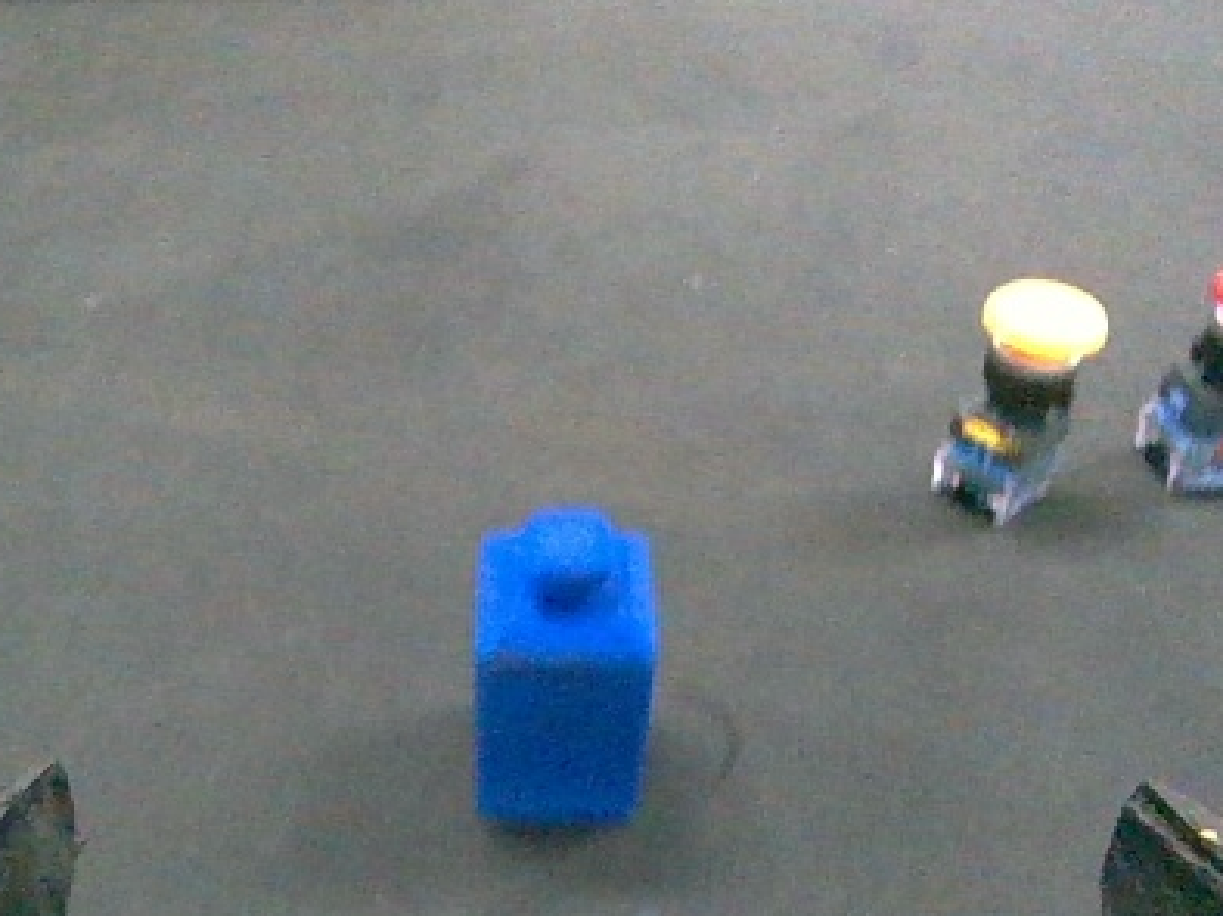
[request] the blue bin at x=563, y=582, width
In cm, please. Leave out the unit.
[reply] 4.5
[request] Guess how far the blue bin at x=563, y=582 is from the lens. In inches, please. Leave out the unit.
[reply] 12.5
